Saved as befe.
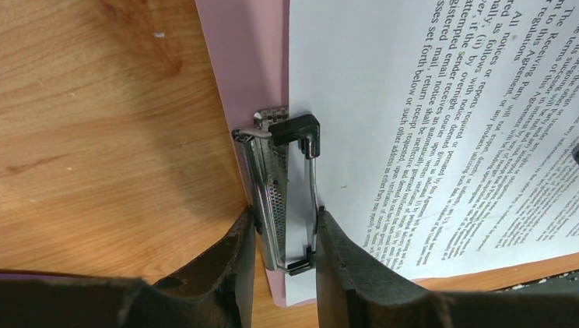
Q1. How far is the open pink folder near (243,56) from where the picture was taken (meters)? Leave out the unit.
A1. 0.094

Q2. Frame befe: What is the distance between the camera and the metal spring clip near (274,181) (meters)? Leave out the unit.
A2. 0.124

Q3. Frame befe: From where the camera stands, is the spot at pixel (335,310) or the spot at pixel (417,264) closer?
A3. spot at pixel (335,310)

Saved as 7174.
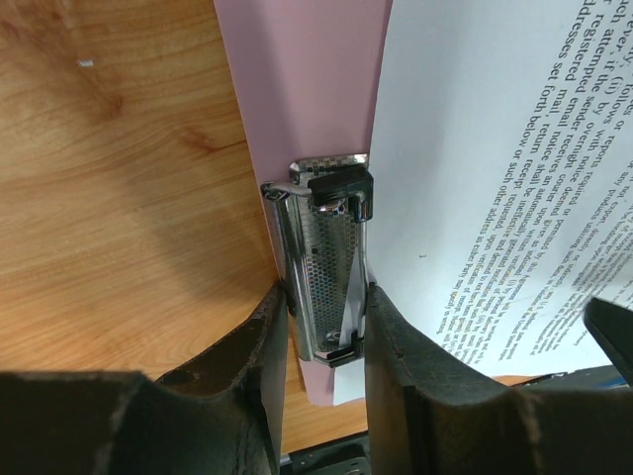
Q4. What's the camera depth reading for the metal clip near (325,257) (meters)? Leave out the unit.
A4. 0.127

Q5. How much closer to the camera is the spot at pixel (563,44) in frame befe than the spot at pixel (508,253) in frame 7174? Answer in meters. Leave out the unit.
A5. 0.035

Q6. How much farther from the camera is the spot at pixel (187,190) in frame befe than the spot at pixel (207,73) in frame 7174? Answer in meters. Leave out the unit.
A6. 0.043

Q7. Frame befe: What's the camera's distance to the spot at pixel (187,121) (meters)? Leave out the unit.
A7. 0.109

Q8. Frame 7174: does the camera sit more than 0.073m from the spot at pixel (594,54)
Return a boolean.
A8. True

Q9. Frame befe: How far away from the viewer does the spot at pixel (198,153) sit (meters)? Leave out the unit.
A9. 0.119

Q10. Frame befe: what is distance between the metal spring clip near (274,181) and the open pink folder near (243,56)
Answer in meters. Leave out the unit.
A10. 0.048

